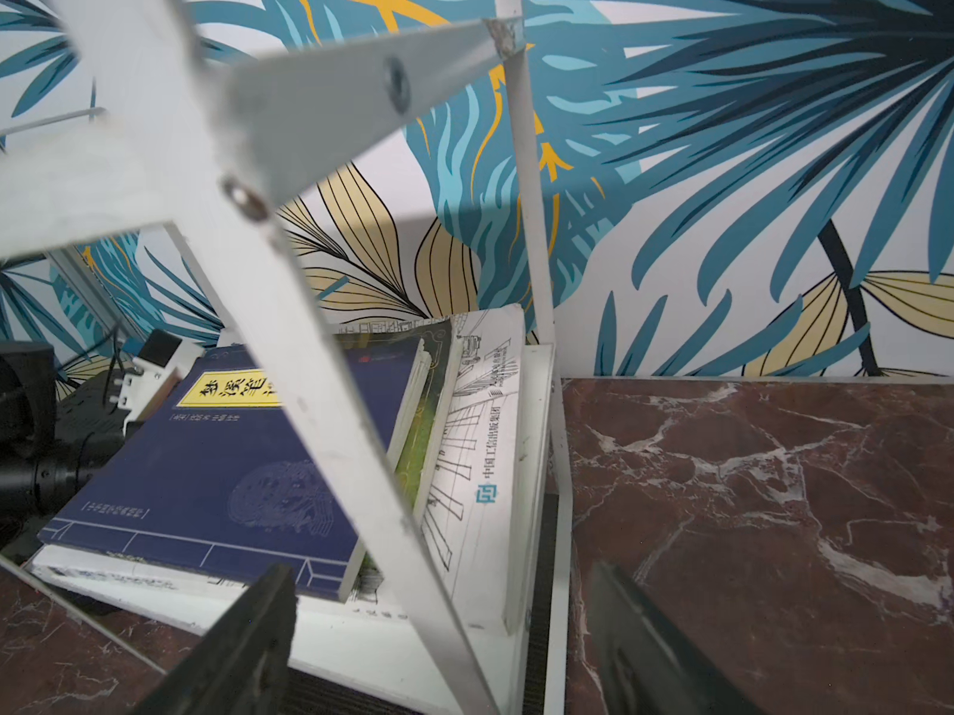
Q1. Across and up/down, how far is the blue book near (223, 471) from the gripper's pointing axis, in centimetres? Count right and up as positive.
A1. [-11.5, -5.9]

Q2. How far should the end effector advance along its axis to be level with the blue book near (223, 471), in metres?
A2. 0.099

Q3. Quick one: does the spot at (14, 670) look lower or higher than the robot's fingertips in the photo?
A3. lower

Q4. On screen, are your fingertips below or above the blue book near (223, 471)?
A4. below

